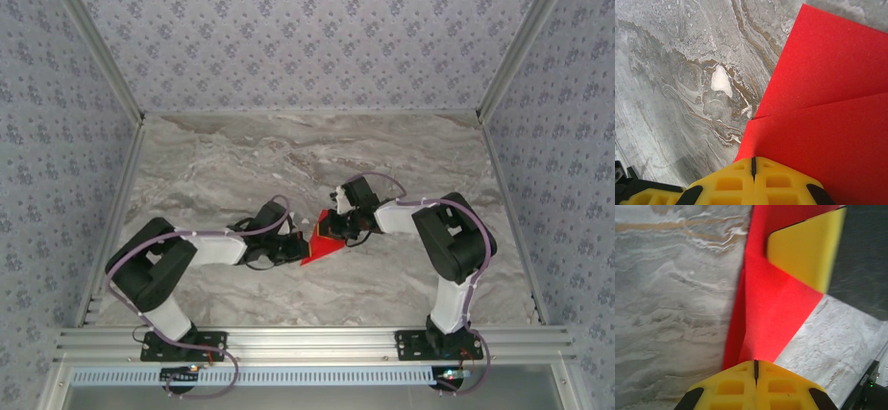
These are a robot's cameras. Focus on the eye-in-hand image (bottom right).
From this vantage point, how far off is the red paper at 773,303 (mm)?
108 mm

In the actual world, the point at 703,251 is how far from the red paper at 773,303 (mm)?
53 mm

What's the depth to the point at 734,379 (mm)?
70 mm

Which one is deeper in the image, the point at 847,378 or the point at 778,356?
the point at 847,378

How far from the camera would you say the point at 867,328 is (mm)?
298 mm

Give me the depth of the point at 828,240. Give it in mm.
69 mm

Distance, the point at 734,379 to the point at 778,356 (mm)?
65 mm

